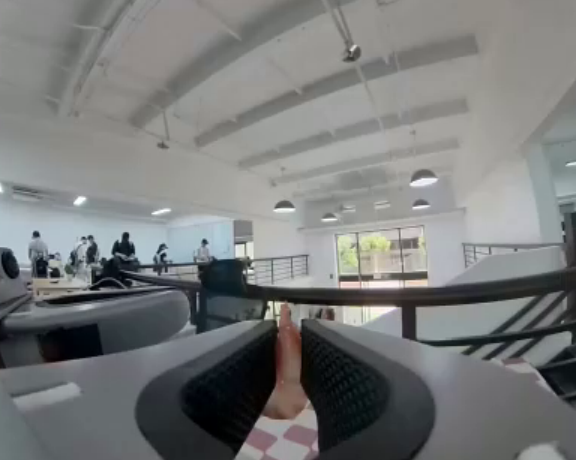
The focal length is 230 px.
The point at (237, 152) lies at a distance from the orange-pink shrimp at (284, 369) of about 5.52 metres.
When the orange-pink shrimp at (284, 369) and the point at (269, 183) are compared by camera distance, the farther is the point at (269, 183).
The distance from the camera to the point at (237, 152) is 5.14 metres.
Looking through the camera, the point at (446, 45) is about 2.21 metres away.
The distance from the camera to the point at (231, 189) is 5.39 metres.
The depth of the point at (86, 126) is 2.96 metres.
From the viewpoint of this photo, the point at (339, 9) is 1.55 metres away.
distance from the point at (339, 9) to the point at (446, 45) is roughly 1.94 metres
